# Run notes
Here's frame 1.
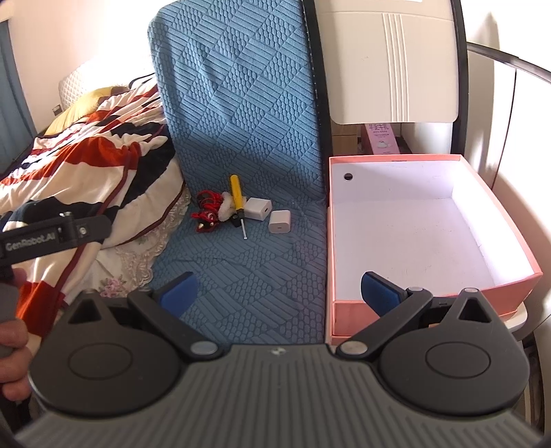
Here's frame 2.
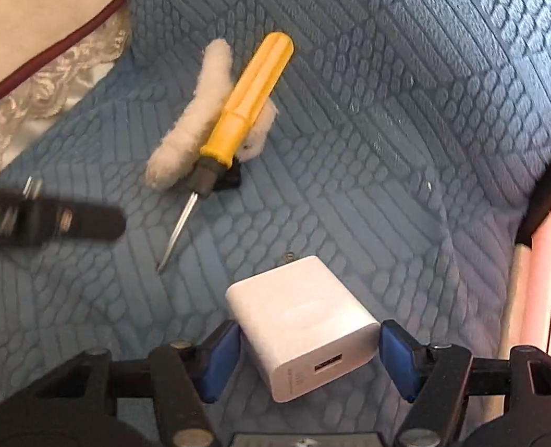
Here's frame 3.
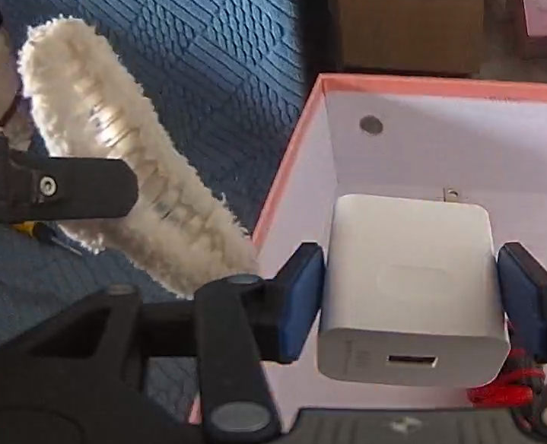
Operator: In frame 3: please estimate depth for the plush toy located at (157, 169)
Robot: 19.2 cm.
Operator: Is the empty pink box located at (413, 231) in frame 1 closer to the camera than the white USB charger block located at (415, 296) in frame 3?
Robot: No.
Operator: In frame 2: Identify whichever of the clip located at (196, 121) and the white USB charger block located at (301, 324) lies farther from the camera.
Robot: The clip.
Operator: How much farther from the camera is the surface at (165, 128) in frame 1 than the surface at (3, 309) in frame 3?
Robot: 17.0 cm.
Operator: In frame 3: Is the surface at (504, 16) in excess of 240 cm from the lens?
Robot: No.
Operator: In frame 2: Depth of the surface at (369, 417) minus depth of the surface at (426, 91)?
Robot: -6.2 cm.
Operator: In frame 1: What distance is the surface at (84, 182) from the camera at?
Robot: 43.7 cm.
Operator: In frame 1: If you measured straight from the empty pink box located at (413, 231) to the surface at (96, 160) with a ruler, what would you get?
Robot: 69.8 cm.
